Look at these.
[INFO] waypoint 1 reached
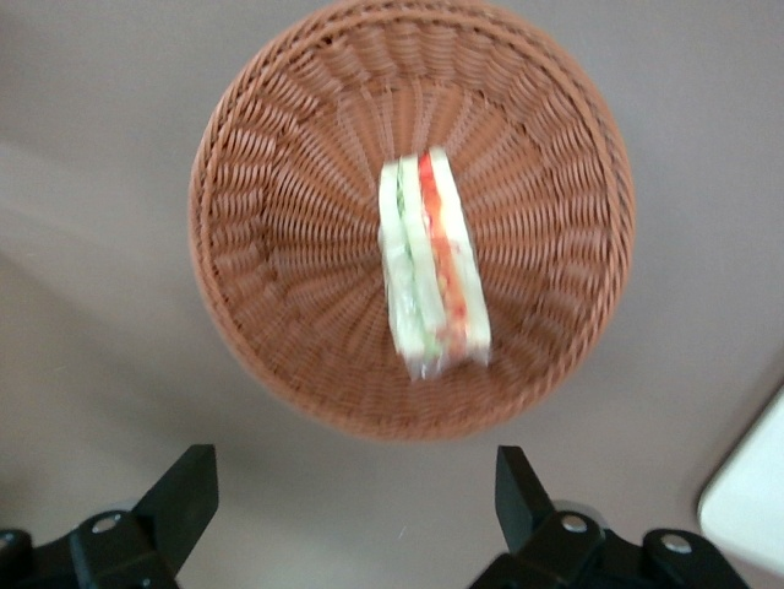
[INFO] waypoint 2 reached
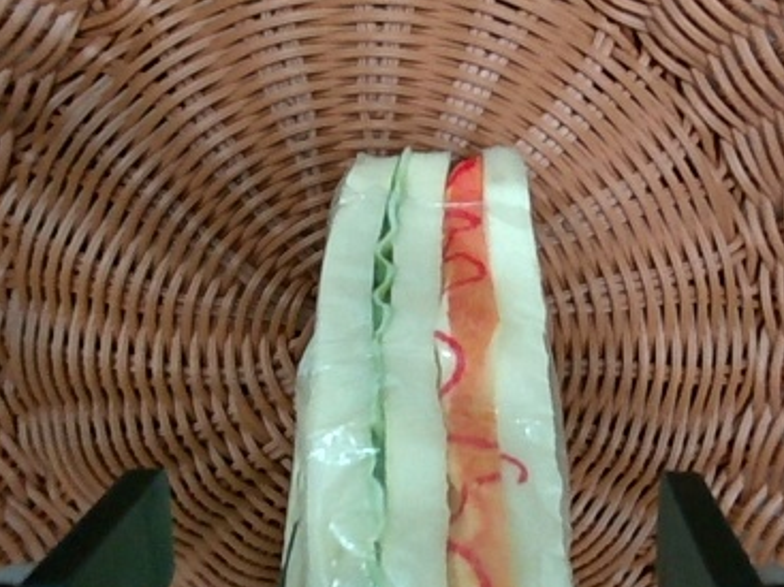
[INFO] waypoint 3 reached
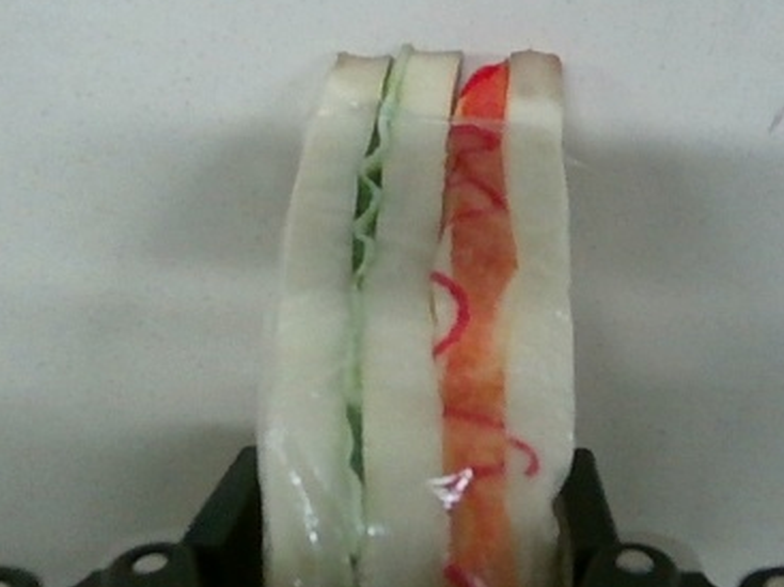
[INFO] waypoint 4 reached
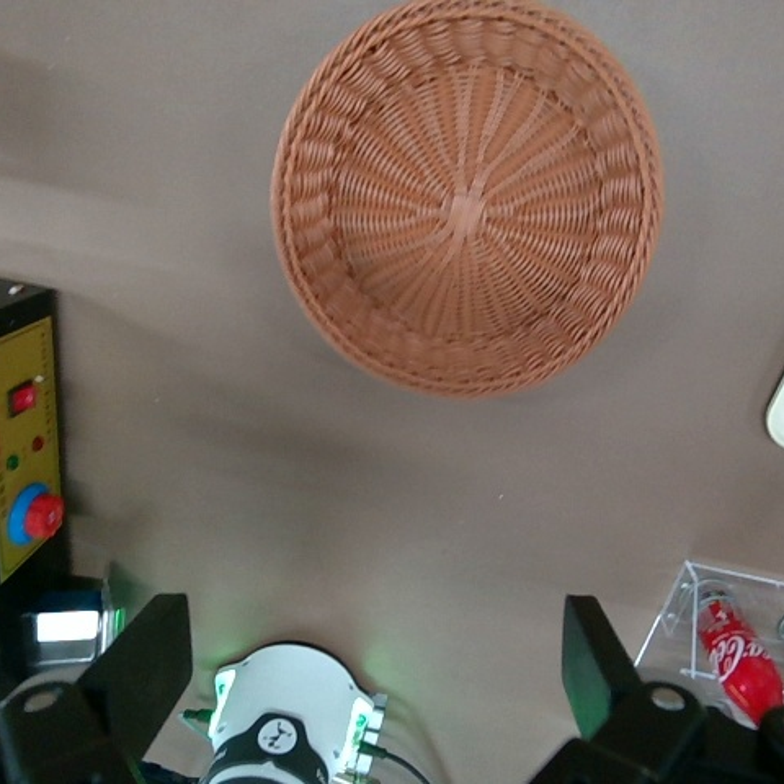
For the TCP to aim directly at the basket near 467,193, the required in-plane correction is 0.046m to the right and 0.159m up.
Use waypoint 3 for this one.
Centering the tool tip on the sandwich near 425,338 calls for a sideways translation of 0.003m to the right.
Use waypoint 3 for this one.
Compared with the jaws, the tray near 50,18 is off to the left.
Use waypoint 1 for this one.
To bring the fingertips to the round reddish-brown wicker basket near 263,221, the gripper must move 0.087m to the left, 0.079m up and 0.216m forward.
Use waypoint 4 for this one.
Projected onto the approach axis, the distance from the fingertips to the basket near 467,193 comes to 0.378m.
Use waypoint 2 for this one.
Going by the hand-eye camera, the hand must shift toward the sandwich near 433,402 up.
